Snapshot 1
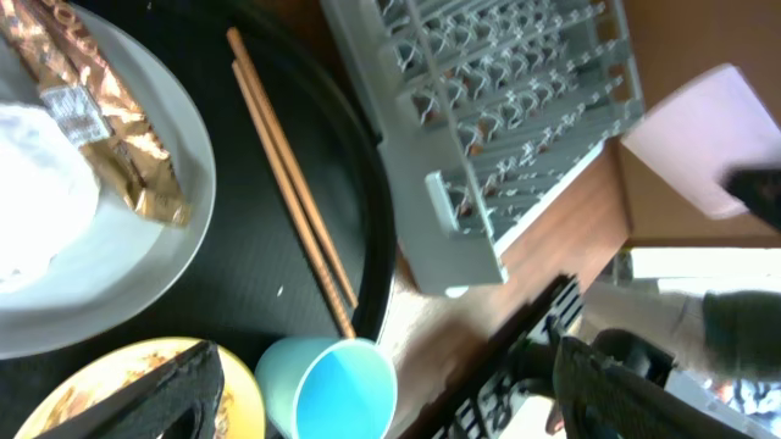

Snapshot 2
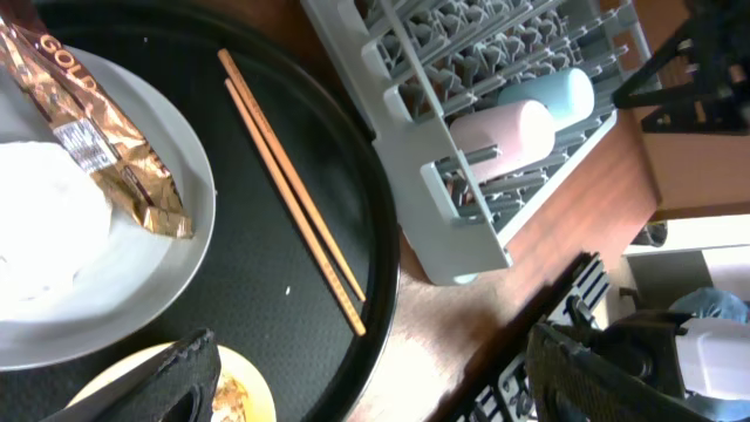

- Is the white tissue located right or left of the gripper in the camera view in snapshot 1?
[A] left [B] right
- A
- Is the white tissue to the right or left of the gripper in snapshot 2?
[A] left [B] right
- A
